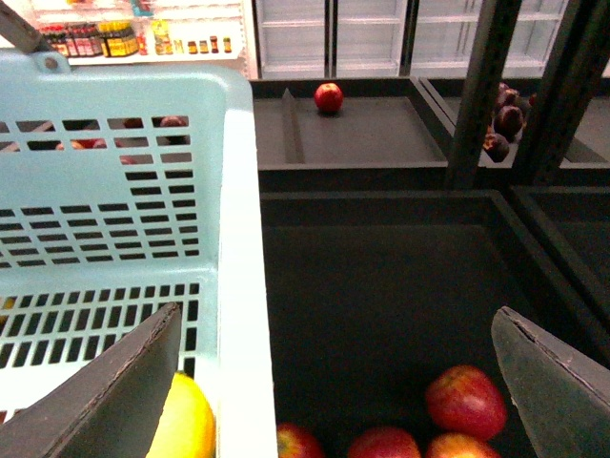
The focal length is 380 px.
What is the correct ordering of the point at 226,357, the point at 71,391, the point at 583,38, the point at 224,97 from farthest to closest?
1. the point at 583,38
2. the point at 224,97
3. the point at 226,357
4. the point at 71,391

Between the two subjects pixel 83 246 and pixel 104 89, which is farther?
pixel 83 246

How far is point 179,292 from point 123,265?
0.059 meters

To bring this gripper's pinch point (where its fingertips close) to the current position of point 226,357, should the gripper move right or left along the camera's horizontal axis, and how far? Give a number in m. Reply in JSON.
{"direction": "left", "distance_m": 0.035}

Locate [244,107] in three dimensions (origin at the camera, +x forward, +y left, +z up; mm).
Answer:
(232, 37, 77)

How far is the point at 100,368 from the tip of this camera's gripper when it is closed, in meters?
0.055

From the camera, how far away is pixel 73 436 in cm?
6.1

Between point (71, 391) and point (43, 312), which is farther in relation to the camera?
point (43, 312)

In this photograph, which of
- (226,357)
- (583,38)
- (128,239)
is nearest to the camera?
(226,357)

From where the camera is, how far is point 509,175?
0.819 meters

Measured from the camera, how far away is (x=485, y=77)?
2.220ft

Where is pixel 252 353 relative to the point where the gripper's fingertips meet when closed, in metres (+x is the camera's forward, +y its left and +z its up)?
(0.034, 0.027, -0.020)

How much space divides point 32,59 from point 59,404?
0.254 metres

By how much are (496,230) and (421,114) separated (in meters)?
0.565

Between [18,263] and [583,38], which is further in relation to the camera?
[583,38]

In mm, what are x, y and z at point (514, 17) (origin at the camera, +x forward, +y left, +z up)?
(622, -346, 358)

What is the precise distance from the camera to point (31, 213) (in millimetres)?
310

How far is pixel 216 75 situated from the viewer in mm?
255

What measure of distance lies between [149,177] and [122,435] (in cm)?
26.0

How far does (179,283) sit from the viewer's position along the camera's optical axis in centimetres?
35.9

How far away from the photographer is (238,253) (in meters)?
0.167

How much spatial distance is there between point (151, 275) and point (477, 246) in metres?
0.603

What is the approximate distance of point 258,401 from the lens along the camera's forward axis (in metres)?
0.121

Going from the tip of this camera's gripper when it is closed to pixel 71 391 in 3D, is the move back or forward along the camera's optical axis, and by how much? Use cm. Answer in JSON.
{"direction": "back", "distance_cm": 3.3}

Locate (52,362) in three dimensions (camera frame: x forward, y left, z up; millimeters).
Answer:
(315, 212, -108)

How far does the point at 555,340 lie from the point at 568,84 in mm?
755

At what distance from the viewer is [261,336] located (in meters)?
0.140
